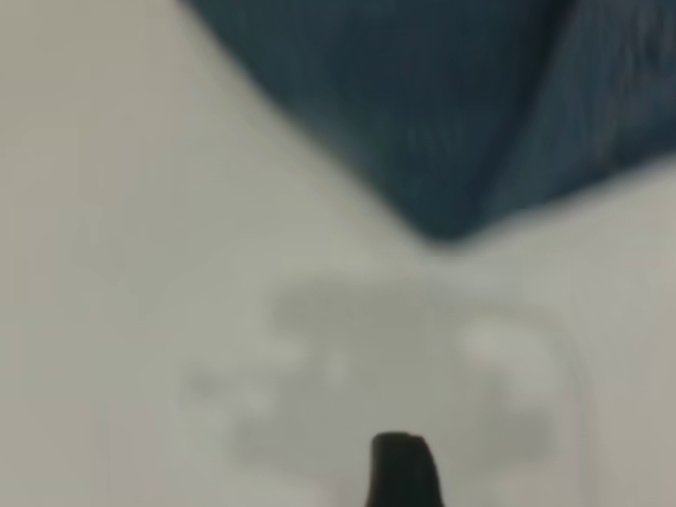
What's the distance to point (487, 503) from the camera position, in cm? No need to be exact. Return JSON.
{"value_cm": 51}
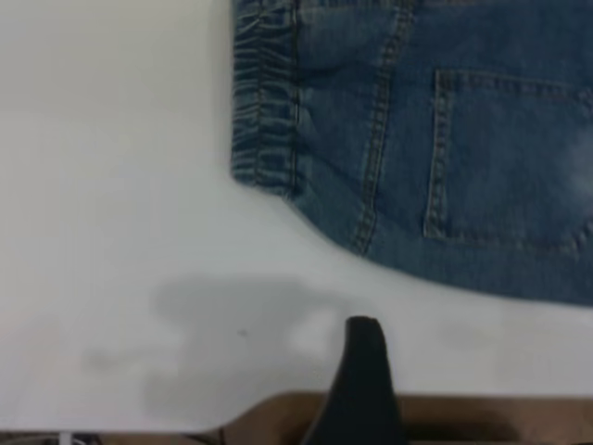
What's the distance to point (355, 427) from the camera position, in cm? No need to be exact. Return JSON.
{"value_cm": 8}
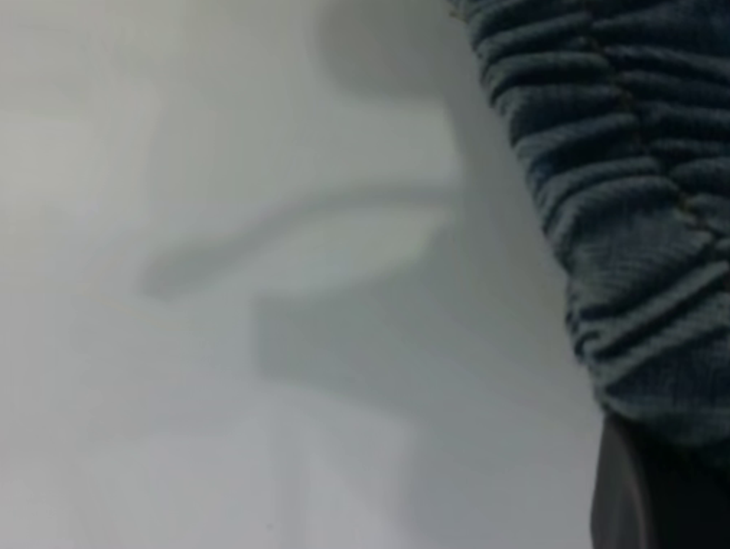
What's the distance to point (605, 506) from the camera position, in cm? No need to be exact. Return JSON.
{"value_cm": 13}
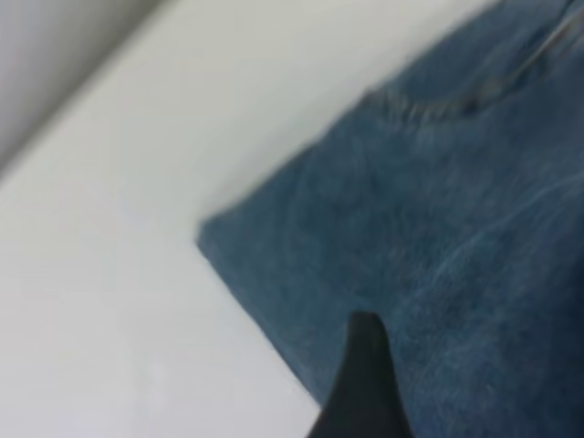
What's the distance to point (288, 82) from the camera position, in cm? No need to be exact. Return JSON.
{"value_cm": 36}
